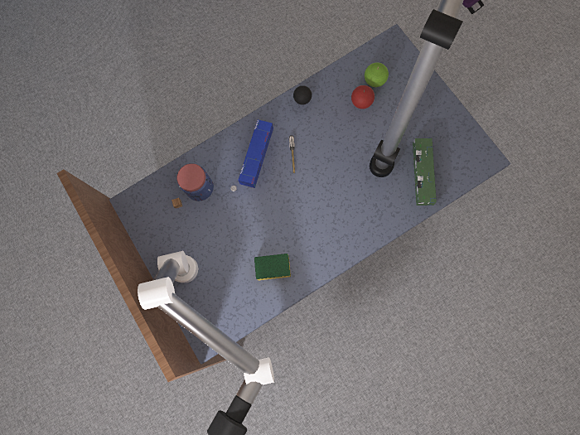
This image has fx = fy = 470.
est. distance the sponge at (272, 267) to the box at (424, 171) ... 51 cm.
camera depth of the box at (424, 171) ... 133 cm.
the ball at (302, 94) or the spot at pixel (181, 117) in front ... The ball at (302, 94).
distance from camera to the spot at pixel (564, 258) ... 195 cm.
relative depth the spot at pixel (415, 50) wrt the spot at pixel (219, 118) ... -71 cm.
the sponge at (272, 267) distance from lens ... 129 cm.
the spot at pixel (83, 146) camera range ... 218 cm.
